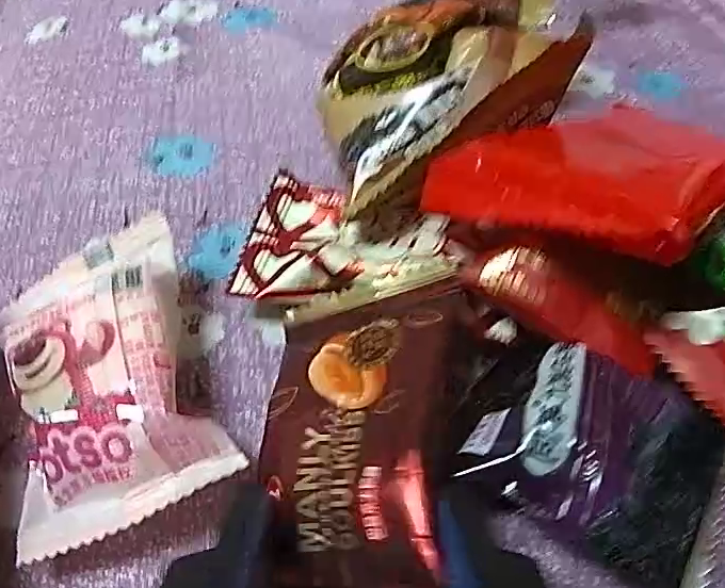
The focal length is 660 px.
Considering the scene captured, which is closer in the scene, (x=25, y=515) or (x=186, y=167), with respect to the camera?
(x=25, y=515)

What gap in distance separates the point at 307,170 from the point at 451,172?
58 mm

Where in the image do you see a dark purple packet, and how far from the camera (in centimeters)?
(596, 453), 11.5 centimeters

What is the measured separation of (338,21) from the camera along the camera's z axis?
24.7 centimetres

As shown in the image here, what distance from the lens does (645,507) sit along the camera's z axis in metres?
0.112

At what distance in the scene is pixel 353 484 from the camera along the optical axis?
0.371 ft

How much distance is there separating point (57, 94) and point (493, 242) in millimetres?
176

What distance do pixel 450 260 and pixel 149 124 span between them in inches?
4.72

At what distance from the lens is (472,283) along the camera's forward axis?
139 millimetres

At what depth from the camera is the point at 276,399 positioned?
133 millimetres

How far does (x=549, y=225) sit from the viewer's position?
5.17 inches

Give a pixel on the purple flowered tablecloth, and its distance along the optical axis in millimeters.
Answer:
(63, 133), 206 millimeters

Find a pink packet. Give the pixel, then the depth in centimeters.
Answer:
(111,378), 12.0 centimeters

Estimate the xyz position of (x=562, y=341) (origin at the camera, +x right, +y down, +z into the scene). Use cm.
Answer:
(4.2, 1.0, 13.2)

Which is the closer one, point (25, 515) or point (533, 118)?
point (25, 515)

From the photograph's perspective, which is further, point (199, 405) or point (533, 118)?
point (533, 118)

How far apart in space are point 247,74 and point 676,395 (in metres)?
0.176

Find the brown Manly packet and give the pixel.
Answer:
(361, 421)

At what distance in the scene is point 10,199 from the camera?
7.31 inches

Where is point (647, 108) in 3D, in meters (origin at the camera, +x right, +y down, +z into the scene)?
(0.100, -0.066, 0.209)

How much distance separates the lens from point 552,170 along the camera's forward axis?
13.6 centimetres
